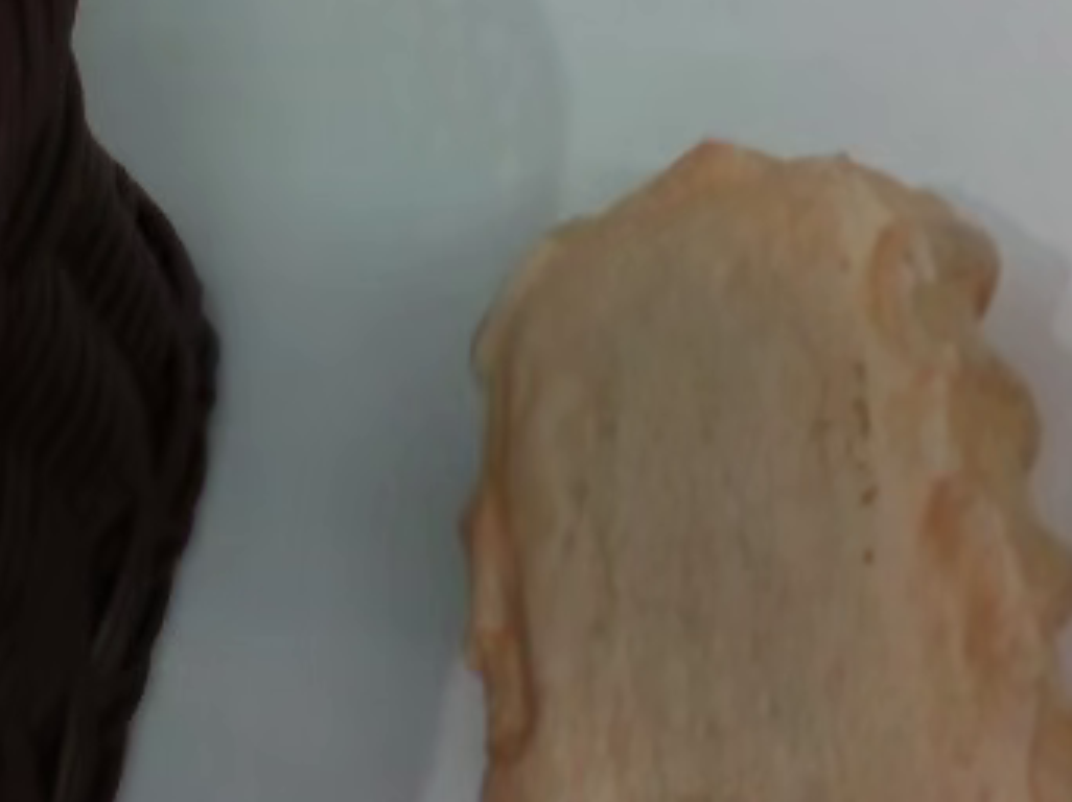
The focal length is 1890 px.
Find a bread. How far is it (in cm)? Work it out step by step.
Position in the image: (775, 596)
Opposite edges: (471, 507), (1029, 507)
Size in the image = 1029 - 471 = 558 px
Actual size ~ 5.9 cm
Distance from the camera = focal length * actual size / size in the image = 1890 * 5.9 / 558 = 20.0 cm
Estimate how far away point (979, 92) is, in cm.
25.2
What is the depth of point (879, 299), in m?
0.20
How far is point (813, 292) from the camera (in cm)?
20.2
